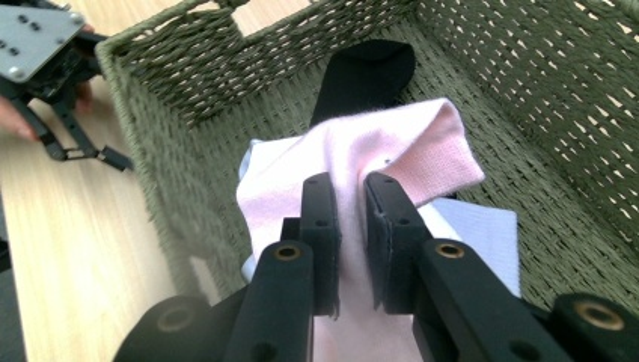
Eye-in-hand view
So is the pink sock at (421, 151) further from the camera than 0.08 m, would you say? (yes/no) yes
How far away does pixel (106, 239) sit from the point where this was shot? Measure in m. 0.292 m
Pick the farther one: the black sock at (362, 74) or the pale cloth at (489, 233). the black sock
